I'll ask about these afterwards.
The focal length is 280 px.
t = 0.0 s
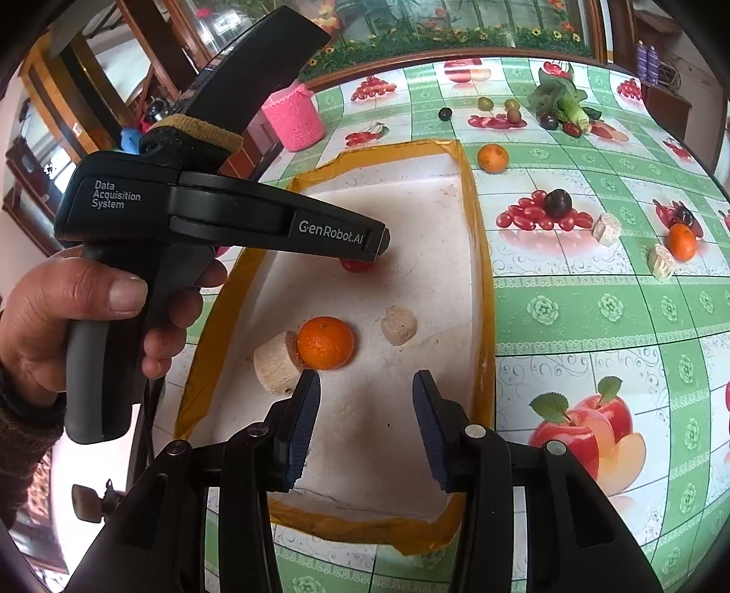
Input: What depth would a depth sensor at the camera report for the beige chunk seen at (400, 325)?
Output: 17.0 cm
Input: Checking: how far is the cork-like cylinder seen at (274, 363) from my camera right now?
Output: 16.4 cm
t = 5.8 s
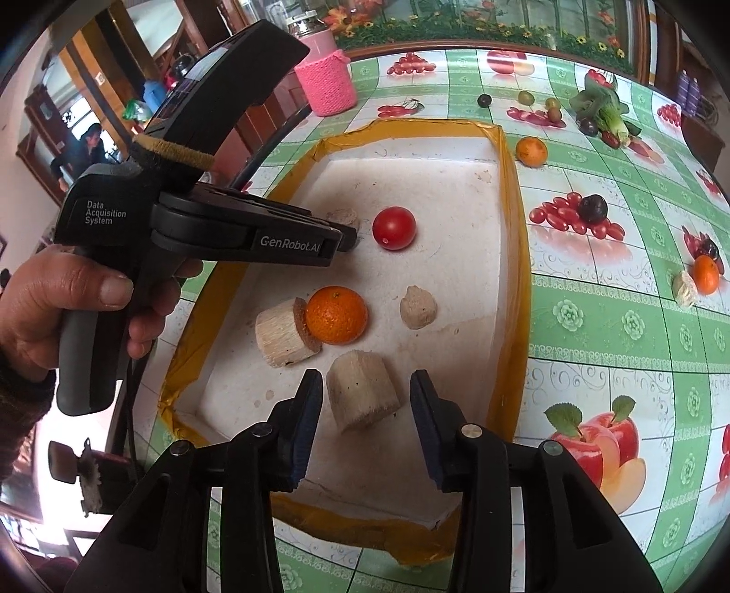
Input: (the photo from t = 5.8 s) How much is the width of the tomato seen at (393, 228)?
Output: 3.0 cm
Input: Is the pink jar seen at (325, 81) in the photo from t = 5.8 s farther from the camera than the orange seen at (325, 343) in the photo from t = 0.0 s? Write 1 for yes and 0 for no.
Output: 1
